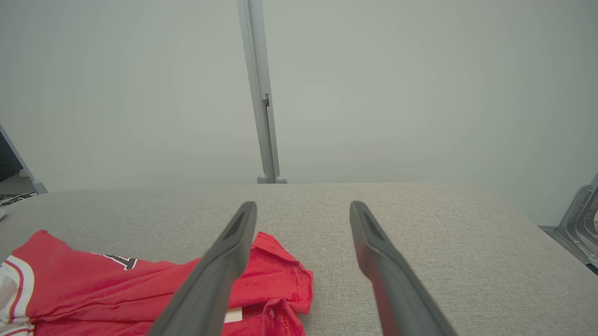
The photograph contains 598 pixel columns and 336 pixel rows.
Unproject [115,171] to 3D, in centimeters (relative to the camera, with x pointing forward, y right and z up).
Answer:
(85.4, -68.7, 5.7)

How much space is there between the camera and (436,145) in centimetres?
67.3

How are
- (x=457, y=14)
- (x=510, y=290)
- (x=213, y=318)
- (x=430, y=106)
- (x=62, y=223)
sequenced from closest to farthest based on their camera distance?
(x=213, y=318), (x=510, y=290), (x=62, y=223), (x=457, y=14), (x=430, y=106)

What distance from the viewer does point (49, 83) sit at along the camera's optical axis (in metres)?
0.71

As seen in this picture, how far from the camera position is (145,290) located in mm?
218

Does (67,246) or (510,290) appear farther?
(67,246)

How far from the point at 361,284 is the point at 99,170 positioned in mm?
1040

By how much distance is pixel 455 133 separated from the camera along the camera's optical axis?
2.131 feet

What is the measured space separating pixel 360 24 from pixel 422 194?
0.43 metres

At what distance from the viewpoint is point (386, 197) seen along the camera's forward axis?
40.8 centimetres

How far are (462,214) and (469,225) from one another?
0.03m

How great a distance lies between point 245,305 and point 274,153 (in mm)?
586

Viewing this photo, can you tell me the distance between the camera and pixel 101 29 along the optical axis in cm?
62.2

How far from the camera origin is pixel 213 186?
18.93 inches

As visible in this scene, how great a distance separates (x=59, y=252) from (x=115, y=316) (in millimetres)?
136

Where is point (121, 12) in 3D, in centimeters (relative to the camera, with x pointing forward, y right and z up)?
(59.7, -47.7, 46.9)

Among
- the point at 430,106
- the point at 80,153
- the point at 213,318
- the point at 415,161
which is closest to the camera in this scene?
the point at 213,318

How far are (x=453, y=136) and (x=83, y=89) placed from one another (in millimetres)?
1144

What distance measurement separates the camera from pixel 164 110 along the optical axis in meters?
0.72

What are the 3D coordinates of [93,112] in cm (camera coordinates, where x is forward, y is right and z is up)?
(74.6, -67.9, 24.6)

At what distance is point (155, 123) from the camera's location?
29.37 inches

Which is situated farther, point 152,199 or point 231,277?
point 152,199

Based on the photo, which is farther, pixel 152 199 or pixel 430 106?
pixel 430 106
